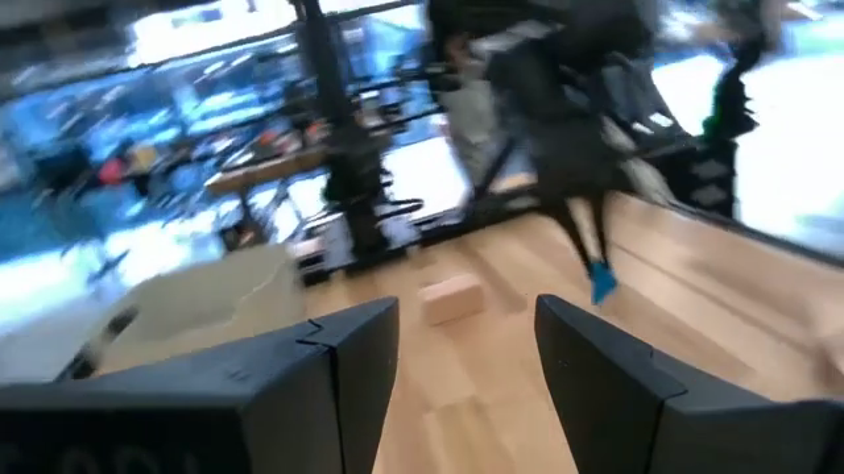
Operator: What's the biggest dimension of the pale wood block located at <452, 296>?
Robot: Approximately 0.061 meters.
